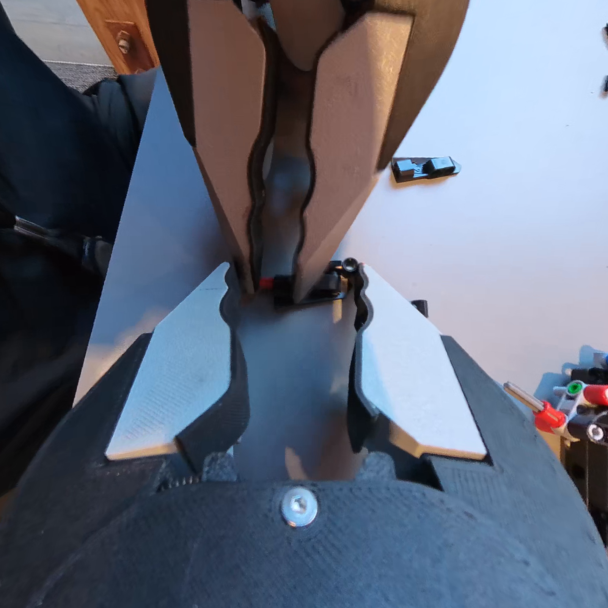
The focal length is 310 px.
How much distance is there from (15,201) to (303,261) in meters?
0.143

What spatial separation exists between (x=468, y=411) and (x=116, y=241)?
16.6 cm

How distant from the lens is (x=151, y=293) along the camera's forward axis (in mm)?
148

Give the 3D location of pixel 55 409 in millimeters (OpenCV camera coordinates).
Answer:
(-143, 60, 174)

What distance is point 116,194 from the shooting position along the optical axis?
20.4 centimetres

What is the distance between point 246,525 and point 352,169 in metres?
0.101

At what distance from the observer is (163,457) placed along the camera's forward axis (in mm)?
61

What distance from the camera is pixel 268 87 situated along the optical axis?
9.6cm

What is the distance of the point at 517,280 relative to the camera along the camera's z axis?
6.24 inches

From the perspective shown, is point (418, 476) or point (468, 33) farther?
point (468, 33)

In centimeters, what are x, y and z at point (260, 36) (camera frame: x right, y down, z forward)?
(-1.4, -8.3, 9.2)

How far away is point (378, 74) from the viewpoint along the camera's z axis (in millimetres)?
91

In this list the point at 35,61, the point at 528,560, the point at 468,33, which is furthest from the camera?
the point at 468,33

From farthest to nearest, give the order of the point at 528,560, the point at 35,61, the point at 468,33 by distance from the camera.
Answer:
the point at 468,33 → the point at 35,61 → the point at 528,560

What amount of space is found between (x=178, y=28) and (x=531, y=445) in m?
0.145

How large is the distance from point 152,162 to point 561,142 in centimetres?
23.4

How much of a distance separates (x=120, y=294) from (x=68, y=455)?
0.103 m

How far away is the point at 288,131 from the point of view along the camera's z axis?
0.172 meters

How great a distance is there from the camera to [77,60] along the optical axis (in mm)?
1025

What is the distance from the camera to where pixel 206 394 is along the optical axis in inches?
2.87

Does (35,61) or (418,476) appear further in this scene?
(35,61)

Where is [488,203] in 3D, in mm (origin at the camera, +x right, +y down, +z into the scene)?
(100, -55, 168)
